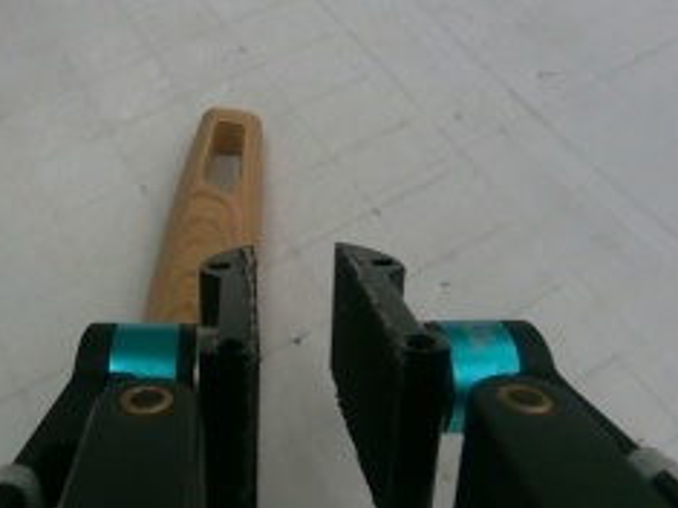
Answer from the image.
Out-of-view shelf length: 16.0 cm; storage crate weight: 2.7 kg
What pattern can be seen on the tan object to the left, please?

Wood grain

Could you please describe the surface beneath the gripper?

It is a pale, greyish-white surface marked with faint lines and small dark specks.

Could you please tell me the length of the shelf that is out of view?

The out-of-view shelf is 16.0 cm long.

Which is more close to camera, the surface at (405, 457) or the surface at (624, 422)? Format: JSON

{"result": "surface at (405, 457)"}

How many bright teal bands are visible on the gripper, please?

Two teal bands

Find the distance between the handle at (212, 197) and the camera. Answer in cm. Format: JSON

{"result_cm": 14.3}

